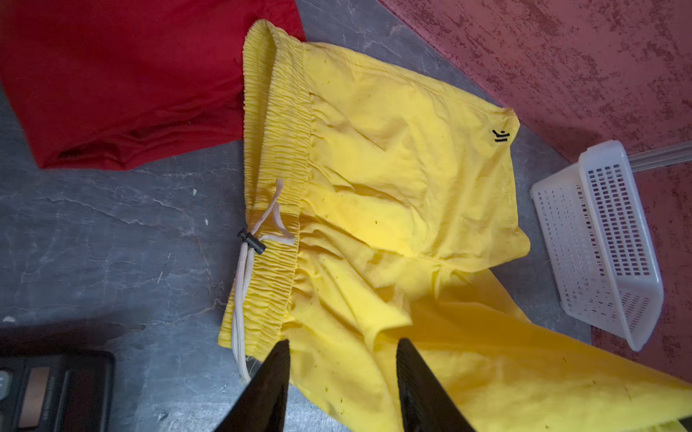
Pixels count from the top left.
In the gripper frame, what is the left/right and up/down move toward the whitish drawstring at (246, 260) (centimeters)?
7.6 left; 3.0 down

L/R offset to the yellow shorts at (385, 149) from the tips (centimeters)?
6.2 right

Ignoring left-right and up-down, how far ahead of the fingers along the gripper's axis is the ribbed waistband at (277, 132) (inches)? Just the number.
7.2

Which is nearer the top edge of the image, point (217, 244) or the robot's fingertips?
point (217, 244)

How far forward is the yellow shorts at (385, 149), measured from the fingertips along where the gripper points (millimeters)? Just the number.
276

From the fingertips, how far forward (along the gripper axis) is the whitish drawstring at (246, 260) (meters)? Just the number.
0.098

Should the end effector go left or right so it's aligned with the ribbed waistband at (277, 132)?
left

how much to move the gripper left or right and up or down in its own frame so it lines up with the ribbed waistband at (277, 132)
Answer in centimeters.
6.1 left; 4.8 up

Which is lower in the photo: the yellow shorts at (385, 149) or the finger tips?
the finger tips

